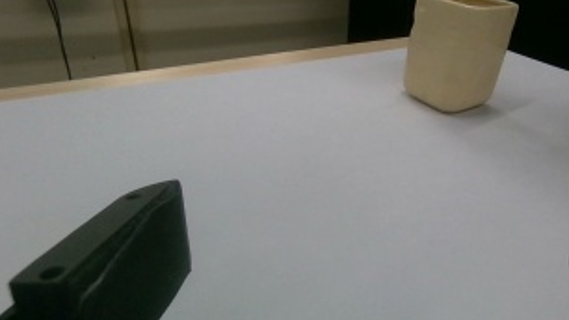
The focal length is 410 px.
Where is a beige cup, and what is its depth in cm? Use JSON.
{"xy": [458, 51], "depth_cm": 39.2}
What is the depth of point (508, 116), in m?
0.44
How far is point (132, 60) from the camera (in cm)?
144.0
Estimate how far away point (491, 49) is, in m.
0.40
